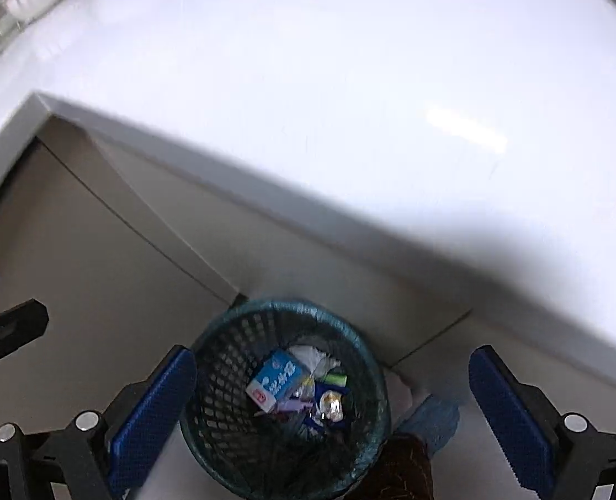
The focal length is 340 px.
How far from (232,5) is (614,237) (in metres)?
0.28

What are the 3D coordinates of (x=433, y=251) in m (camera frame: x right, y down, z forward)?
(0.043, 0.000, 0.112)

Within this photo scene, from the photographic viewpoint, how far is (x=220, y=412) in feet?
1.58

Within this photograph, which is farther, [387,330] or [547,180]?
[387,330]

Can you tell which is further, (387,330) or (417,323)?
(387,330)

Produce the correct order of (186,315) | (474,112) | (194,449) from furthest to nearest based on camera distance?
(186,315), (194,449), (474,112)

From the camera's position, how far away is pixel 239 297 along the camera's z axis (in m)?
0.92

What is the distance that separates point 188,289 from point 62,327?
310 millimetres

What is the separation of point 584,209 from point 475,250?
0.195 ft

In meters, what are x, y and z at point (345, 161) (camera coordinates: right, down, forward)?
(0.014, -0.034, 0.128)

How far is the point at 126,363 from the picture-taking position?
0.57 metres

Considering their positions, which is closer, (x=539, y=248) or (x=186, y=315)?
(x=539, y=248)

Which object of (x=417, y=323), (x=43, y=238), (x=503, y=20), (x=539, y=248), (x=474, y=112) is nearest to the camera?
(x=539, y=248)

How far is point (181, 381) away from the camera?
3.79 inches

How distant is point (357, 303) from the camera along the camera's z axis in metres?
0.32

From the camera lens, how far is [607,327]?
0.285 ft

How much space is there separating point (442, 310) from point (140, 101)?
232mm

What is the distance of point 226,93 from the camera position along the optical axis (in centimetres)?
15.5

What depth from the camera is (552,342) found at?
0.11m

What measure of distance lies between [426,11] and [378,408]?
0.40 meters

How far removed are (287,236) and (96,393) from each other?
54.2cm

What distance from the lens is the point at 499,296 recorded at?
109mm

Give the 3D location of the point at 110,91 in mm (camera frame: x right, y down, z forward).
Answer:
(-132, -104, 180)
